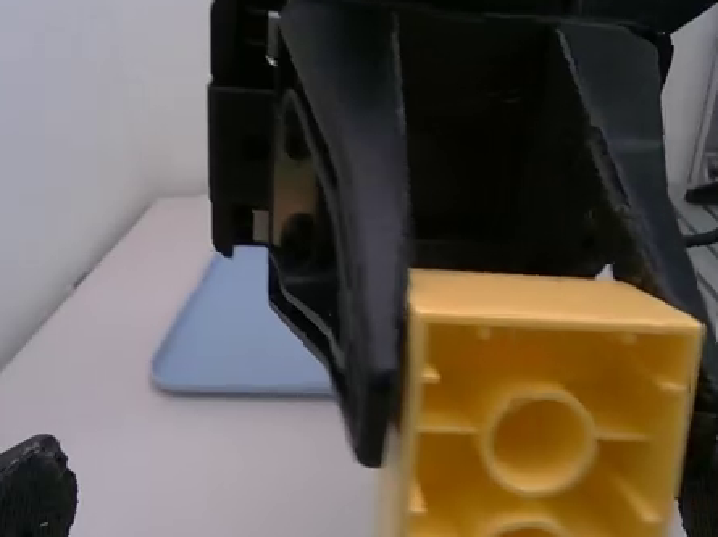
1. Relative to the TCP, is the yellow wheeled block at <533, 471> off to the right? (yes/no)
Yes
